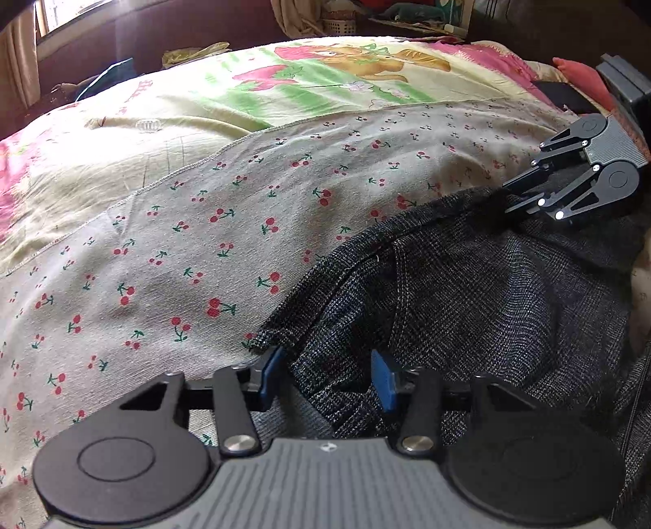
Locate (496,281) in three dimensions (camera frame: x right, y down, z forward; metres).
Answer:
(0.116, 0.000, 0.185)

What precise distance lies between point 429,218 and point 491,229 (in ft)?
0.195

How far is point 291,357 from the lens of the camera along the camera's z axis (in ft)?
0.459

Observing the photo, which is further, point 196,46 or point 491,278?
point 196,46

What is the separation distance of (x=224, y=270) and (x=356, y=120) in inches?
8.62

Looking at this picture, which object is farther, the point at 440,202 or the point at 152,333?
the point at 440,202

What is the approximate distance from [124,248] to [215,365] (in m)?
0.118

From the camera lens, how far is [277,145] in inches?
9.93

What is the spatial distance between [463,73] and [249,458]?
66.8 cm

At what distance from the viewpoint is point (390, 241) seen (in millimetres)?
190

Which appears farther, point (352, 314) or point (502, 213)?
point (502, 213)

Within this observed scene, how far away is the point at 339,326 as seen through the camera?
14.9 cm

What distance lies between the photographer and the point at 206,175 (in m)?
0.230

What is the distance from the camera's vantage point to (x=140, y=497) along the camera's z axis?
3.7 centimetres

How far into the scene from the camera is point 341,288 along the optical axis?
167mm

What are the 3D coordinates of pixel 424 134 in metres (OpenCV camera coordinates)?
(0.103, -0.154, 0.279)

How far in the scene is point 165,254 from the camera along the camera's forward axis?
0.604 ft
